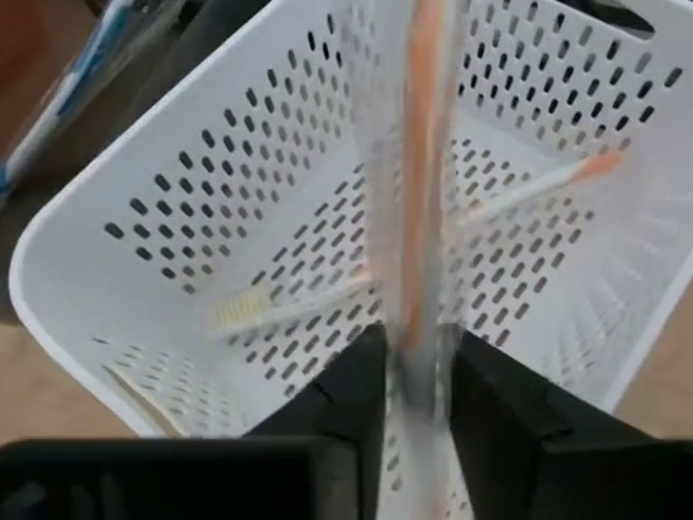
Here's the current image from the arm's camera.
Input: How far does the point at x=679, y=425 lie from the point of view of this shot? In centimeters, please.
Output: 17.1 cm.
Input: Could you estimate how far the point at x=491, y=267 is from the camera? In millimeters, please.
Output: 201 mm.
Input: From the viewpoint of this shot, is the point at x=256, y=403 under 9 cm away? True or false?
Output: False.
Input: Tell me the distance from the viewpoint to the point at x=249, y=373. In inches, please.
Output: 7.7 in.
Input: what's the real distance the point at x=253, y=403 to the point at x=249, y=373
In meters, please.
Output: 0.013 m.
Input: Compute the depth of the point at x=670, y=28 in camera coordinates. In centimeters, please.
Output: 14.2 cm.
